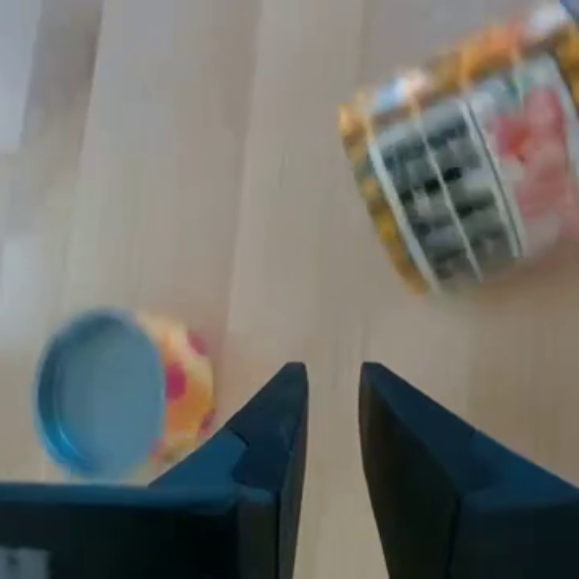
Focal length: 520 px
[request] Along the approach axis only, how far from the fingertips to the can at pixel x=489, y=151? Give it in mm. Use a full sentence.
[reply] The forward distance from the fingertips along the tool axis to the can at pixel x=489, y=151 is 24 mm.
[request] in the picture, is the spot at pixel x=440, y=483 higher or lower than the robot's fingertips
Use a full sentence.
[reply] The spot at pixel x=440, y=483 is lower in the picture.
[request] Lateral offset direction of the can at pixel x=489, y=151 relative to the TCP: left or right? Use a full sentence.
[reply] From the hand's current position, the can at pixel x=489, y=151 is to the right.
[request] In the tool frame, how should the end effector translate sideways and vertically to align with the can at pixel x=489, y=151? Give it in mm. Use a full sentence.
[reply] In the gripper's own frame, pointing the fingers straight at the can at pixel x=489, y=151 calls for a shift of 37 mm to the right and 46 mm up.
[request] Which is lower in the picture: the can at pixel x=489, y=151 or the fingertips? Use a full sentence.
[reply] The fingertips are lower in the picture.
